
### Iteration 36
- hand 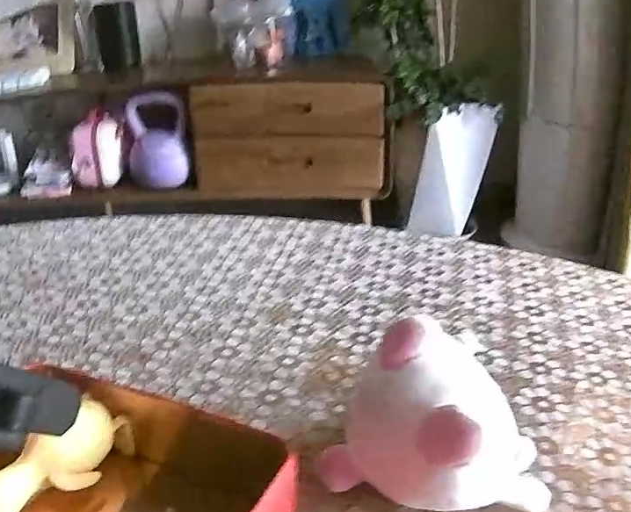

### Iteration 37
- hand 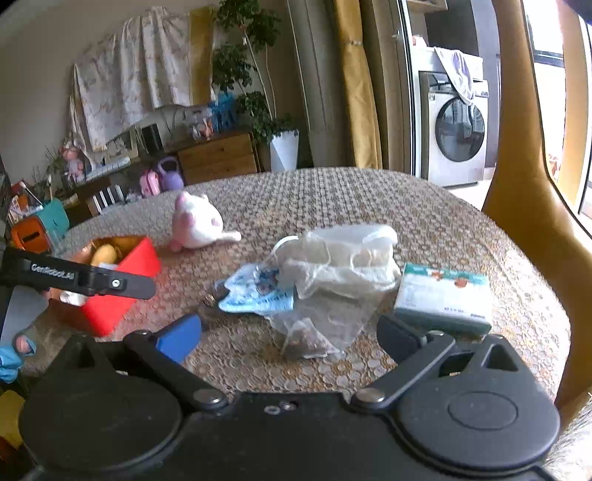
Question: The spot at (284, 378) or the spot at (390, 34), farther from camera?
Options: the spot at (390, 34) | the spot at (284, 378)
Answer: the spot at (390, 34)

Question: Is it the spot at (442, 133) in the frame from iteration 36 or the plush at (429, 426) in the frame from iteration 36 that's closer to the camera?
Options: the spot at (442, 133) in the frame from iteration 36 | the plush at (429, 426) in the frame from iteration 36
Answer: the plush at (429, 426) in the frame from iteration 36

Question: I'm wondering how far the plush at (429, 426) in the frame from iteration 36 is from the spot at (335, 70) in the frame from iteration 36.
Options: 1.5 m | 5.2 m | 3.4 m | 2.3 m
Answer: 1.5 m

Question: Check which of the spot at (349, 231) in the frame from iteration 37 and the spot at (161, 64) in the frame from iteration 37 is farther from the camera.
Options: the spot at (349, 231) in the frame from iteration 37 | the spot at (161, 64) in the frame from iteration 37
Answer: the spot at (161, 64) in the frame from iteration 37

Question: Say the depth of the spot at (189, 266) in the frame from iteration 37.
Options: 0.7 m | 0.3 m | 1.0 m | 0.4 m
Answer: 0.4 m

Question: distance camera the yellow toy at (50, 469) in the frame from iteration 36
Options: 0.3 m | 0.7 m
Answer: 0.3 m

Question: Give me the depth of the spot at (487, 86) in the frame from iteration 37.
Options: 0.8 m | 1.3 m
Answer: 1.3 m

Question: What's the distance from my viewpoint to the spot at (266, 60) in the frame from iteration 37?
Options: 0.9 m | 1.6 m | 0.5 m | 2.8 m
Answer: 1.6 m

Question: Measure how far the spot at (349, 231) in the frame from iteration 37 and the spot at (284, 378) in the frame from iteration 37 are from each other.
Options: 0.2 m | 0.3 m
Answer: 0.2 m

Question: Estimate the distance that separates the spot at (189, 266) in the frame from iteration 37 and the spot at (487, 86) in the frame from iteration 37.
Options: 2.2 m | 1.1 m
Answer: 2.2 m

